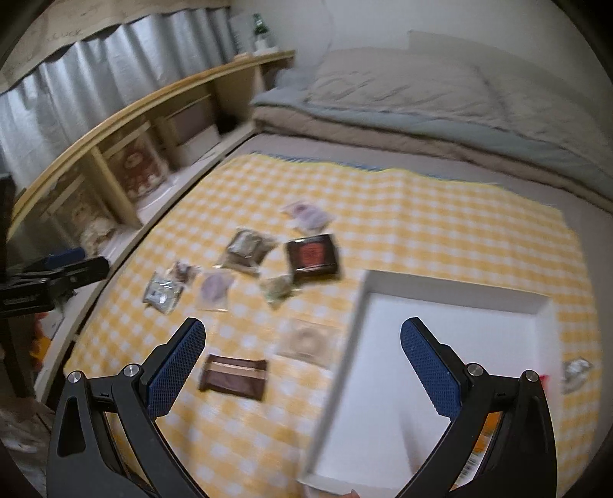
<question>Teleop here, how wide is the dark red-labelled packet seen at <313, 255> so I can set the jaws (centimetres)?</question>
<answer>about 7.6 centimetres</answer>
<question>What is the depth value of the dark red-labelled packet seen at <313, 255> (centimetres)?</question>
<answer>about 35.6 centimetres</answer>
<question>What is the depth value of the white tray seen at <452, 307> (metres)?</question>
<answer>about 0.272 metres</answer>
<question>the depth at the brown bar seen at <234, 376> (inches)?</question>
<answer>about 10.3 inches</answer>
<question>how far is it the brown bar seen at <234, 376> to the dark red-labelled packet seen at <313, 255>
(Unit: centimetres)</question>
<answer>about 20.7 centimetres</answer>
